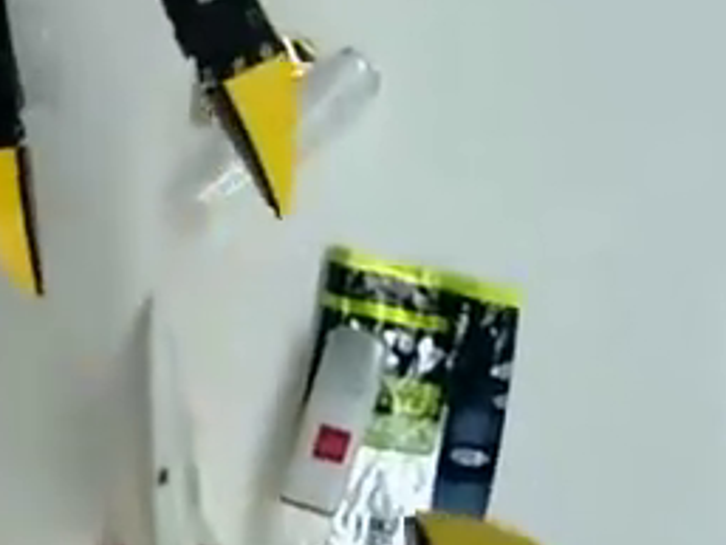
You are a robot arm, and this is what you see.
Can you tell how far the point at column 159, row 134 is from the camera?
27.8 cm
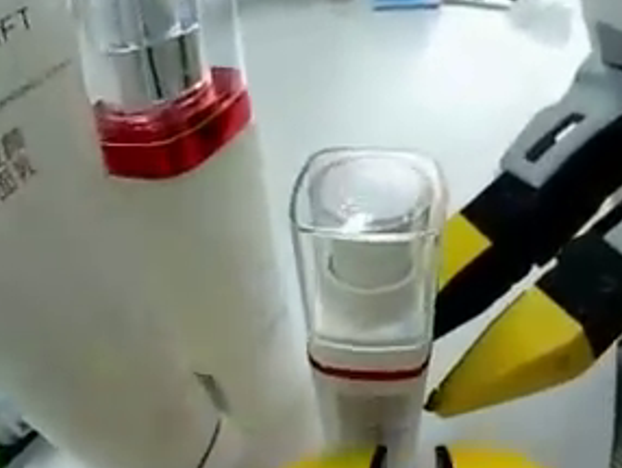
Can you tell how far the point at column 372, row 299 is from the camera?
8.2 cm
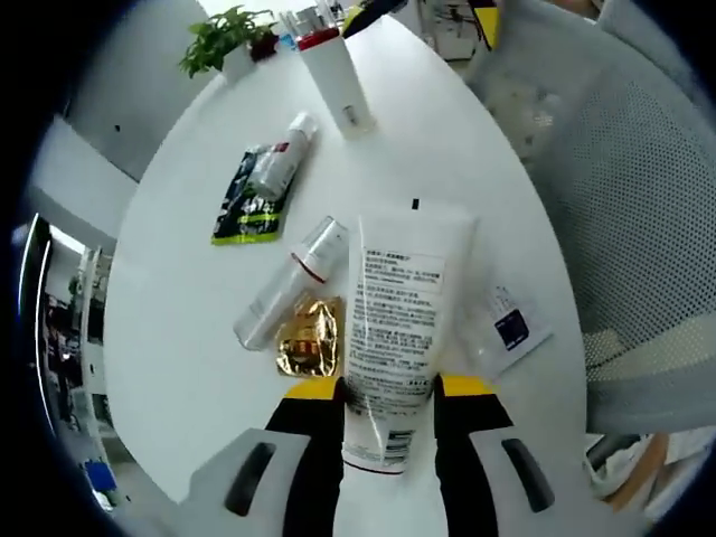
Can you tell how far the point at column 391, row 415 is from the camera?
10.1 cm
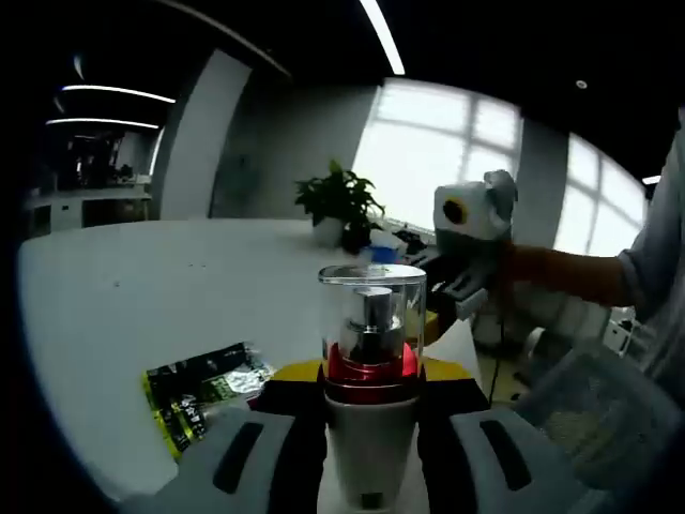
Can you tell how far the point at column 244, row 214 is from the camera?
265.6 cm
